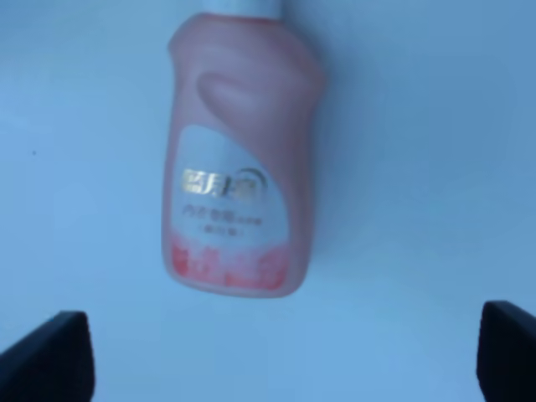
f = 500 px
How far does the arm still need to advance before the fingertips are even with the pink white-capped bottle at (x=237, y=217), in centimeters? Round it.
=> 6 cm.
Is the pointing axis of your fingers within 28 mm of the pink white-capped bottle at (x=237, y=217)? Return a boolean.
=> True
